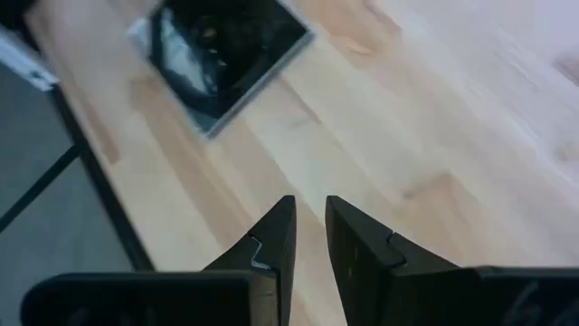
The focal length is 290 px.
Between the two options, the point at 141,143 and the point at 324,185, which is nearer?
the point at 324,185

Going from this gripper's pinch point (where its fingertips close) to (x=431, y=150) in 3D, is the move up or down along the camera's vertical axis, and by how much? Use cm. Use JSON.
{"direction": "up", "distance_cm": 2.5}

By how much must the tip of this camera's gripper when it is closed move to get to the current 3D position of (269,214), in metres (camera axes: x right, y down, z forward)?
(-0.016, -0.003, -0.022)

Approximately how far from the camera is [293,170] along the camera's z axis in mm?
223

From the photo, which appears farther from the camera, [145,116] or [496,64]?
[145,116]

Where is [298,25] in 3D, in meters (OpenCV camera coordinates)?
(0.009, -0.108, 0.235)

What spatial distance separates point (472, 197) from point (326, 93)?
121 millimetres

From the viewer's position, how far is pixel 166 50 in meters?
0.274

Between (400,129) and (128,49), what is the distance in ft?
0.870

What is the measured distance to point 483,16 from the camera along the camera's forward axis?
0.639 feet

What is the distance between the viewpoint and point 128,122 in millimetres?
278

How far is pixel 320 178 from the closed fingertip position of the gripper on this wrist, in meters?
0.108

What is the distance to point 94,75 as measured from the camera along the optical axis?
0.300 m

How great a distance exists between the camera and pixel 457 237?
18.5cm

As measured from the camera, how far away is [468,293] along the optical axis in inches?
1.49

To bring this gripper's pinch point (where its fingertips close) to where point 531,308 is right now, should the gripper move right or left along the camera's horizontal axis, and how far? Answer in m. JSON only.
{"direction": "right", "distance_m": 0.019}

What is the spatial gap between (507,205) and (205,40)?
26.0cm

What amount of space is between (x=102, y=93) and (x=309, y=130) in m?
0.219

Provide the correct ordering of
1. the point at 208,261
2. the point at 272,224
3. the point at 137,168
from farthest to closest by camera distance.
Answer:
the point at 137,168 > the point at 208,261 > the point at 272,224

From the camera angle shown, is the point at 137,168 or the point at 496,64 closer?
the point at 496,64

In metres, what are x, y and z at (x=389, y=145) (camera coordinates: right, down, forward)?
(0.070, -0.010, 0.204)

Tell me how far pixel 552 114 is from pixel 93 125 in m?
0.373

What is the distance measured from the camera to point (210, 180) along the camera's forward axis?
0.799 ft

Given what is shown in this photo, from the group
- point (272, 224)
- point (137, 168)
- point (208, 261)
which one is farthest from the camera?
point (137, 168)

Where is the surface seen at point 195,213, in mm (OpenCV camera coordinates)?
(-76, 44, 244)

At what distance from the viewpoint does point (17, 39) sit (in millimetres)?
338

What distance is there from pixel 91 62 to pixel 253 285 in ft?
1.162
